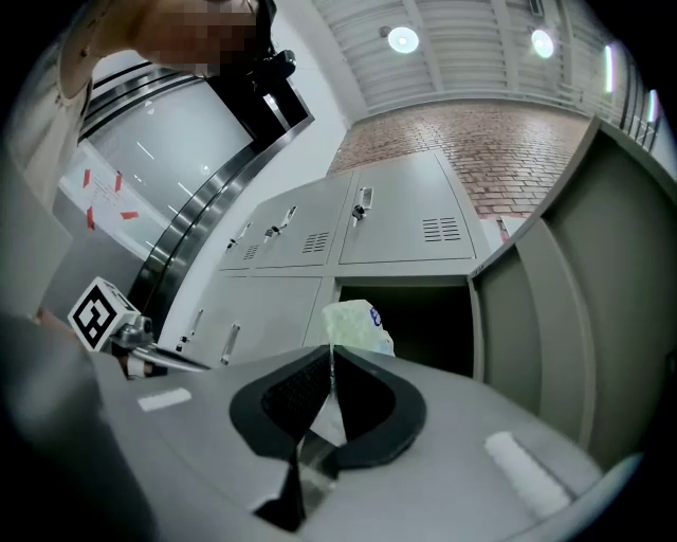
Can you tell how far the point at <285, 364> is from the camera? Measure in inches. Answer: The camera is 3.0 inches from the point at <285, 364>.
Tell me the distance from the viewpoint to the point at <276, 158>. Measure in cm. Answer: I'd estimate 95.5 centimeters.
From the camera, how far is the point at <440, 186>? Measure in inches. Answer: About 12.9 inches.
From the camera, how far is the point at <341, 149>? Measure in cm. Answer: 187.0 centimeters from the camera.
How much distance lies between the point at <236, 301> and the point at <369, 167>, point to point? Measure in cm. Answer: I'd say 62.1 centimeters.
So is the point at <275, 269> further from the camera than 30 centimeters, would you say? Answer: Yes
